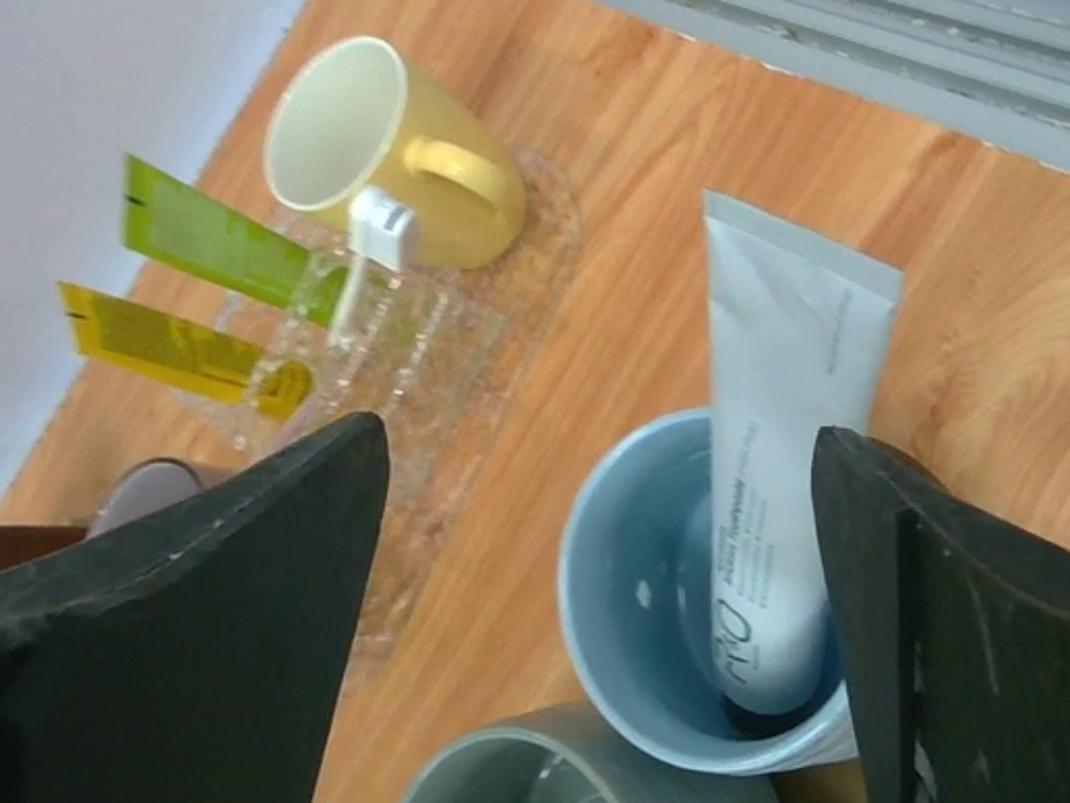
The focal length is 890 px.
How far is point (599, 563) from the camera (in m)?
0.254
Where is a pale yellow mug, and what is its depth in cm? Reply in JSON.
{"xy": [423, 150], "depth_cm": 34.6}
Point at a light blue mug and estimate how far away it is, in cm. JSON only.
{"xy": [636, 547], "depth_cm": 26.2}
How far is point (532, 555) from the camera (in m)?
0.387
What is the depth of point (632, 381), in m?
0.388
